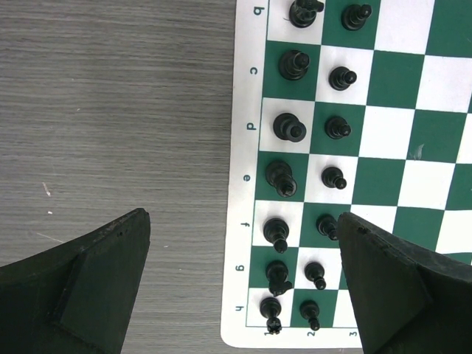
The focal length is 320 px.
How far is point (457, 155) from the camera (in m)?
0.24
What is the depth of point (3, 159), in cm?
22.0
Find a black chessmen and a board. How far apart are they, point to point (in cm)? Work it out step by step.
Black chessmen: at (355, 15), depth: about 19.7 cm
Board: at (446, 158), depth: about 23.8 cm
Difference across the image: about 12.0 cm
Depth difference = 23.8 - 19.7 = 4.1 cm
Distance = sqrt(difference across the image^2 + depth difference^2) = sqrt(12.0^2 + 4.1^2) = 12.7 cm
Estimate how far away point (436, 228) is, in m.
0.25
